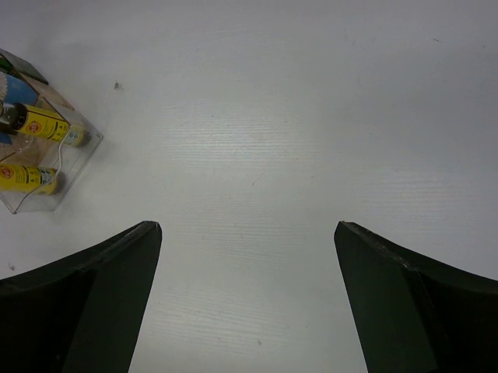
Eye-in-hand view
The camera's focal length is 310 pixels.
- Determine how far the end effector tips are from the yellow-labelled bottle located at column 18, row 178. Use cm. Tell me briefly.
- Around 42 cm to the yellow-labelled bottle located at column 18, row 178.
